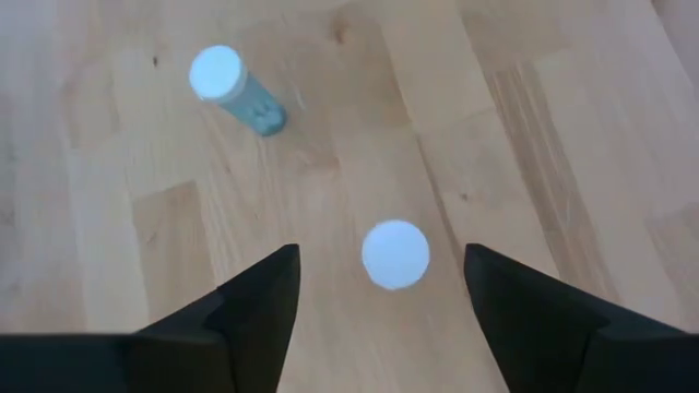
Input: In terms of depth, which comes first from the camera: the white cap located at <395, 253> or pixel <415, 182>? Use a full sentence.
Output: Measured from the camera, the closer of the white cap located at <395, 253> and pixel <415, 182> is the white cap located at <395, 253>.
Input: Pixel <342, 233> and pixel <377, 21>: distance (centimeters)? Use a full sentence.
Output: A straight line from pixel <342, 233> to pixel <377, 21> would be 13.2 cm long.
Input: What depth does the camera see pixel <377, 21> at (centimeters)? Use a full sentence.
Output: Looking through the camera, pixel <377, 21> is about 21.8 cm away.
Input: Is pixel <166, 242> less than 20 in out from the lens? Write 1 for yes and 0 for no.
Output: 1
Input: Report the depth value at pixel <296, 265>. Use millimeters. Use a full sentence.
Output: The camera is separated from pixel <296, 265> by 99 mm.
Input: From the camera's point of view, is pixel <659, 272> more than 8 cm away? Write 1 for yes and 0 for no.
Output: 1
